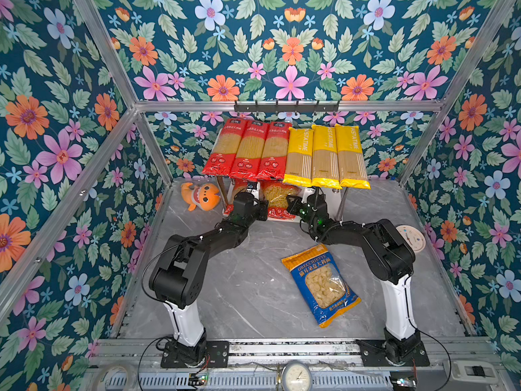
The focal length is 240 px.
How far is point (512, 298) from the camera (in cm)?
71.1
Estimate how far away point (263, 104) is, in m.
0.94
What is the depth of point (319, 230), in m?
0.80
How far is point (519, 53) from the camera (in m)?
0.67
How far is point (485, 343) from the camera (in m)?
0.79
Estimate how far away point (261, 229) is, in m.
1.05
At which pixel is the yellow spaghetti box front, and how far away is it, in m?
(325, 161), 0.766 m
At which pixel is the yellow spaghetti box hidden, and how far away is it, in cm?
(353, 174), 72.4 cm
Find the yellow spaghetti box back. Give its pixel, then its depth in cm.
(298, 171), 74.1 cm
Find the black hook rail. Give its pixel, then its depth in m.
(276, 107), 0.934 m
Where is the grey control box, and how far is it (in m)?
(461, 370), 0.703 m
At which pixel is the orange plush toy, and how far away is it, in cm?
(206, 196), 105.1 cm
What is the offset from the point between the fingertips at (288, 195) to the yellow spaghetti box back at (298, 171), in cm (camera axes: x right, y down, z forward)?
1.4, -6.7, -26.4
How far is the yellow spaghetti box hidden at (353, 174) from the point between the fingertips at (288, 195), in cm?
33.5
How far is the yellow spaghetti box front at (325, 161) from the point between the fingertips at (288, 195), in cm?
27.9
